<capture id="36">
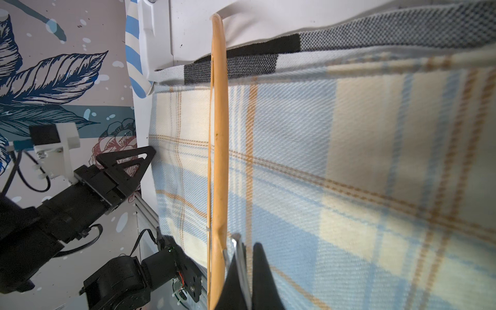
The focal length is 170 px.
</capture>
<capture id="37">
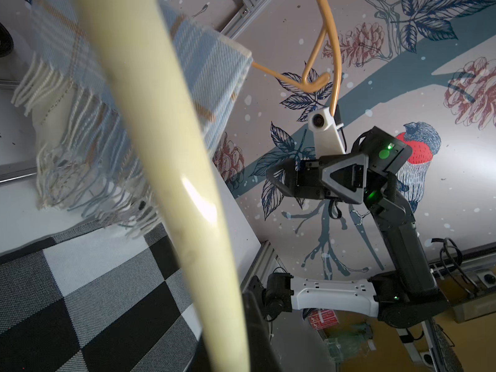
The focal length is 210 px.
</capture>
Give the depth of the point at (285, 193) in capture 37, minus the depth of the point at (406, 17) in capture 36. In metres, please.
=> 0.283
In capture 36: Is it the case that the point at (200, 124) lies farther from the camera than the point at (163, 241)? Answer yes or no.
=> no
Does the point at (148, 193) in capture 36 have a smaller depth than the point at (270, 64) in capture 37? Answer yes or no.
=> yes
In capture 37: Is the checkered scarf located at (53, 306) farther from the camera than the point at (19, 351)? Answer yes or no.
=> yes
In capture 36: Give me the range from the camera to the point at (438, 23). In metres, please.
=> 0.083
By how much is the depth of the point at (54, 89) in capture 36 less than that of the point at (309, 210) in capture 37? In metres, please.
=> 0.405
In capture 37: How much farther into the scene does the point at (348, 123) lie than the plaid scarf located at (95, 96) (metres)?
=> 0.449
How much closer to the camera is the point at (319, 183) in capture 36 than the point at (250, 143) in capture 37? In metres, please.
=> 0.723
